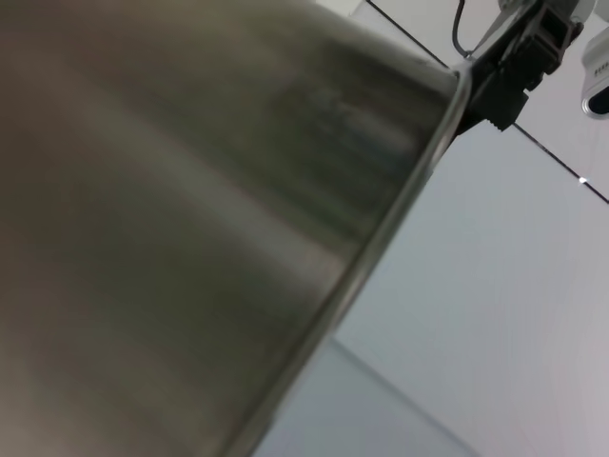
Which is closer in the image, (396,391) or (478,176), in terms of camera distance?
(478,176)

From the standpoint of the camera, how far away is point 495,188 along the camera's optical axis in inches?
29.98

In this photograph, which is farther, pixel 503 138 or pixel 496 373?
pixel 496 373

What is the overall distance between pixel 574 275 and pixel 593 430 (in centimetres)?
24.0

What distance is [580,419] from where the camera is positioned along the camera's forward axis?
83.0 centimetres

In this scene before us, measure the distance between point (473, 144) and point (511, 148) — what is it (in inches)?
1.85

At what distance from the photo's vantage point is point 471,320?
0.82 m

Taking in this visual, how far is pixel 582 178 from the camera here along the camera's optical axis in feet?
2.41

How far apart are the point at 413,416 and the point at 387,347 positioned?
0.348 feet

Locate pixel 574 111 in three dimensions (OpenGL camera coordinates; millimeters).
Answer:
(323, 145, -713)

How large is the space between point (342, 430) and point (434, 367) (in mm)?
194

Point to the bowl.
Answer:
[190, 210]

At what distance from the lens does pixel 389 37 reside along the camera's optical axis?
736mm

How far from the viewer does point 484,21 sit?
705 millimetres

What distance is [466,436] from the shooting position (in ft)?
2.89

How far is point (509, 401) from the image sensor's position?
0.84m

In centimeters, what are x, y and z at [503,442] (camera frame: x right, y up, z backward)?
(28.7, -31.6, -86.5)
